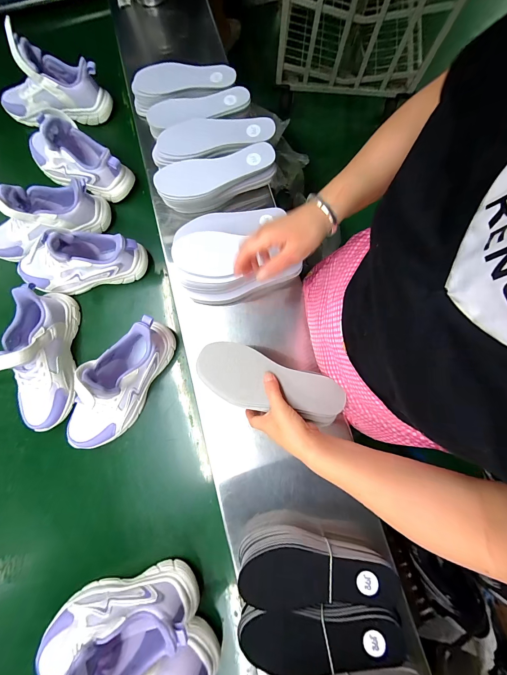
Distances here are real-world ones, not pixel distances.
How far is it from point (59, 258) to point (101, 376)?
0.208 meters

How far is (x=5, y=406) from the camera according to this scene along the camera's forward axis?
0.504 m

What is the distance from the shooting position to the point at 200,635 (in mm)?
451

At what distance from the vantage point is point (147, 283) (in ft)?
1.787

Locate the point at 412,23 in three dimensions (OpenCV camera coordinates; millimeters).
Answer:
(640, -1287, 1060)

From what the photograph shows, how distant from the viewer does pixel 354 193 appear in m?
0.312

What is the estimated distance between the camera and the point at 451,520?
0.286 meters

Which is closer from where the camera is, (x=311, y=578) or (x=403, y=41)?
(x=311, y=578)

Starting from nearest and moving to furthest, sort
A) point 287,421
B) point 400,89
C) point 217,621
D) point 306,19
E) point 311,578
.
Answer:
point 287,421, point 311,578, point 217,621, point 306,19, point 400,89

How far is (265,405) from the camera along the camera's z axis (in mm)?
413

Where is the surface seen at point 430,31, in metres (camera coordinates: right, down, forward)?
(0.660, -1.160, 0.987)

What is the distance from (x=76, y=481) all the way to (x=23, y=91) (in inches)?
30.77

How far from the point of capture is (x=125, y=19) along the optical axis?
0.605 m

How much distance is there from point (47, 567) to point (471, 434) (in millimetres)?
644

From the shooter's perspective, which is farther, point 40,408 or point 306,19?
point 306,19

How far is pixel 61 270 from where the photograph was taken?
0.472m

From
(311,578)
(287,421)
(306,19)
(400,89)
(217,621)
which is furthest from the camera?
(400,89)

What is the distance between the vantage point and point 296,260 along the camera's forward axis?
0.327 meters

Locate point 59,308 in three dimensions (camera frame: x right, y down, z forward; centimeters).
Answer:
(-35.2, -5.7, 48.1)

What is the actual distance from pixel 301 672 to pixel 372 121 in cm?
199.7

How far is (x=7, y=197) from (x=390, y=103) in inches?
62.48

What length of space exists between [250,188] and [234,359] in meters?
0.336
